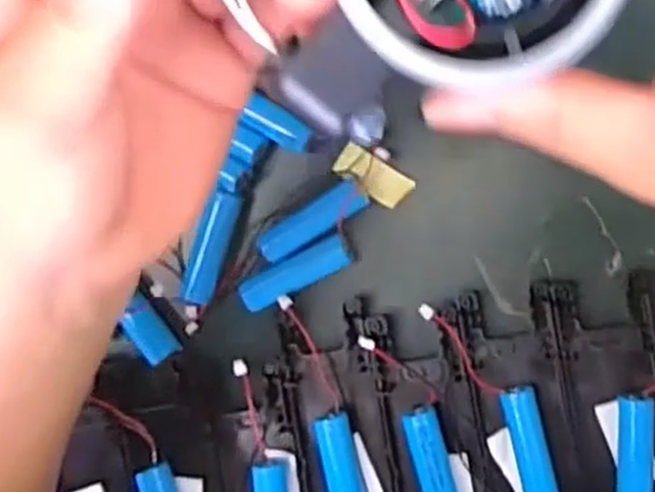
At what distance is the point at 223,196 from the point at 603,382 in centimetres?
17.6

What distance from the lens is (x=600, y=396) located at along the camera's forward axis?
1.061 ft

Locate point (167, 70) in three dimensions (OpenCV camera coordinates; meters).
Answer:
(-0.038, -0.043, 0.200)

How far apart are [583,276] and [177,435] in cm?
18.9

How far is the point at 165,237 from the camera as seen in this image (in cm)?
21.5

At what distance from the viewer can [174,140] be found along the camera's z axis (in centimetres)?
20.8

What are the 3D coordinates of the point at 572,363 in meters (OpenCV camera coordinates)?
(0.102, 0.048, 0.325)

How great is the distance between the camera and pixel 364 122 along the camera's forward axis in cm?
17.9

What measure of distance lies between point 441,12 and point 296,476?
255 mm

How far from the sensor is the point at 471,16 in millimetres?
148

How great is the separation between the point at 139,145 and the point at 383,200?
155 millimetres

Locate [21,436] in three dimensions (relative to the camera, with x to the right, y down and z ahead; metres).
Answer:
(-0.081, 0.051, 0.239)

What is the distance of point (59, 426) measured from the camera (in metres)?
0.253

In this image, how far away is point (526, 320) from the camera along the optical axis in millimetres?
325

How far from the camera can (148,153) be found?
20.4 centimetres

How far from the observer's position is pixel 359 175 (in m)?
0.338
